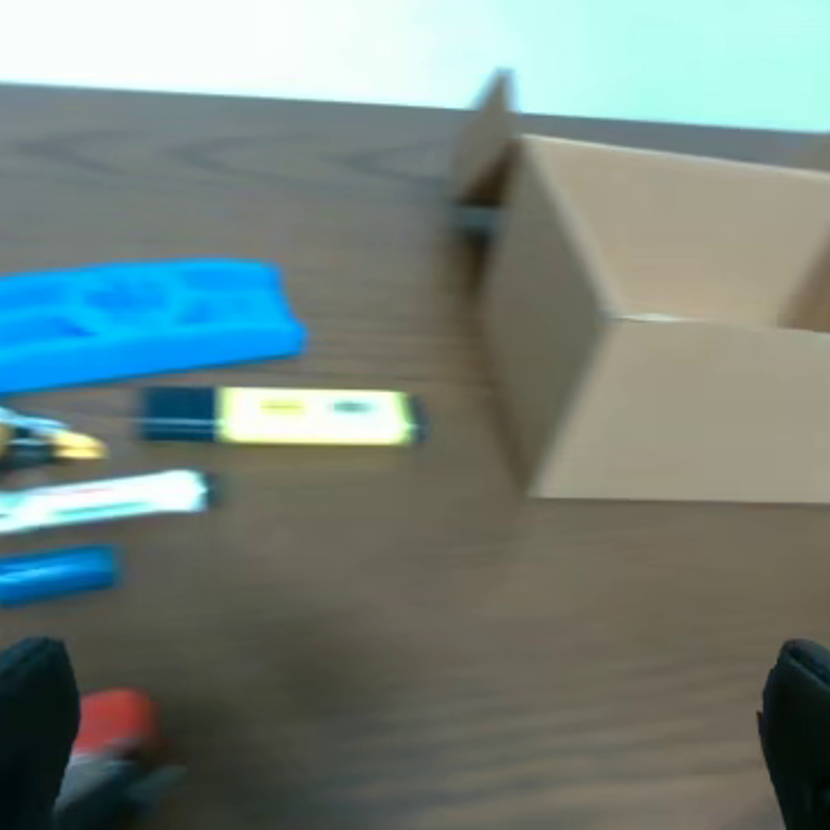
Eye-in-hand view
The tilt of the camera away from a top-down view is 47 degrees.
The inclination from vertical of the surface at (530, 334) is 2 degrees.
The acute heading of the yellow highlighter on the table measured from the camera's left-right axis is 9 degrees.
